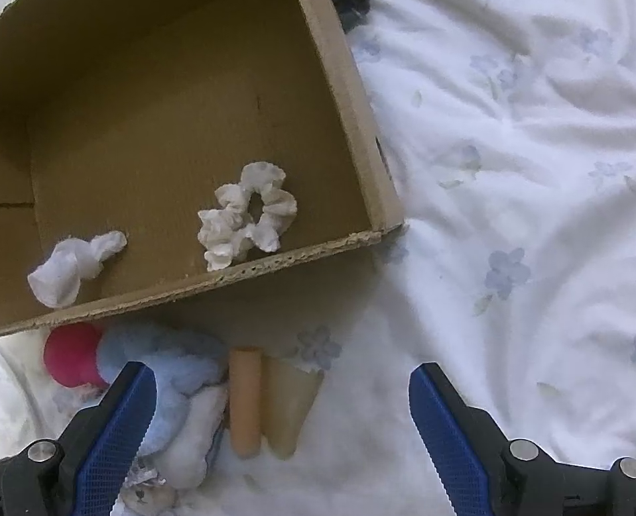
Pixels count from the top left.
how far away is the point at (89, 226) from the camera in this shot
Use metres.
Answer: The point at (89, 226) sits about 0.264 metres away.
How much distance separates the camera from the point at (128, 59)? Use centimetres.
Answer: 24.8 centimetres.
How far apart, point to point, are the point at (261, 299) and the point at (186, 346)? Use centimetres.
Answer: About 4.8 centimetres.
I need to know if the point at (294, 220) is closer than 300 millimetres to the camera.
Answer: Yes.
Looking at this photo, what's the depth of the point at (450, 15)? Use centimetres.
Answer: About 21.7 centimetres.
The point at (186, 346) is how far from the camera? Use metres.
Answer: Maybe 0.192 metres.
